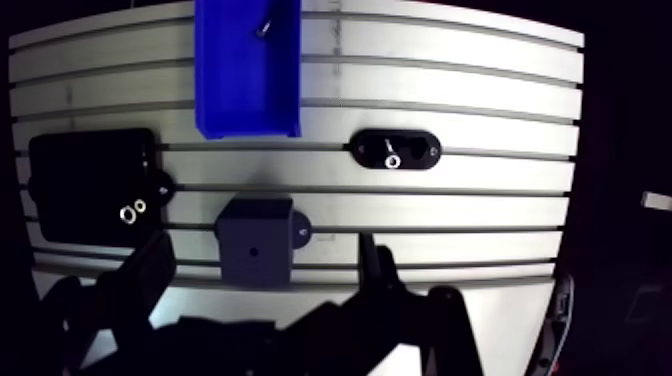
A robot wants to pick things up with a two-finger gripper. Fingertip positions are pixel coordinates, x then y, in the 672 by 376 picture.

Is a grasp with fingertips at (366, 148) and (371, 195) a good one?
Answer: No

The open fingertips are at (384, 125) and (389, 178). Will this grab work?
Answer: Yes

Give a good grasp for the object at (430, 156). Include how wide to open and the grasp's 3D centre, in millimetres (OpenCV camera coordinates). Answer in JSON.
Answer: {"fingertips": [[391, 183], [397, 119]], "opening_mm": 72, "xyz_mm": [68, -51, 414]}

